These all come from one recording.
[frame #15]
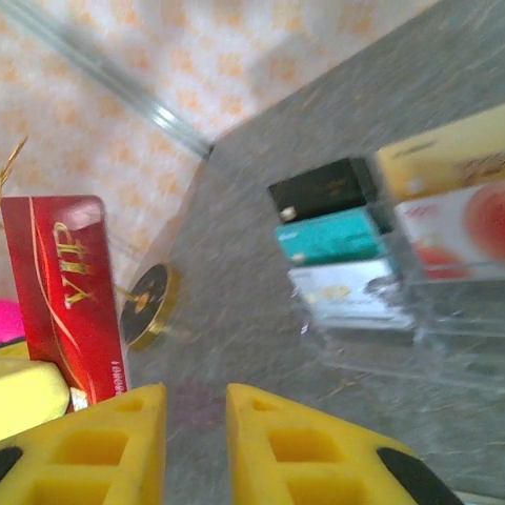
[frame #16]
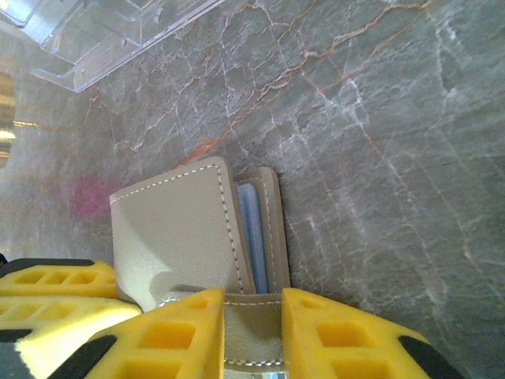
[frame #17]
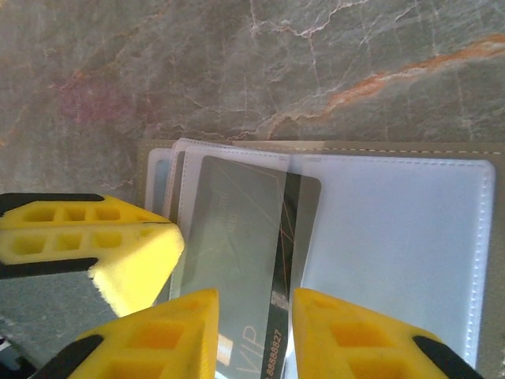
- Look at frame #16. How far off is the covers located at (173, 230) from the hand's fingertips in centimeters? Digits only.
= 3.7
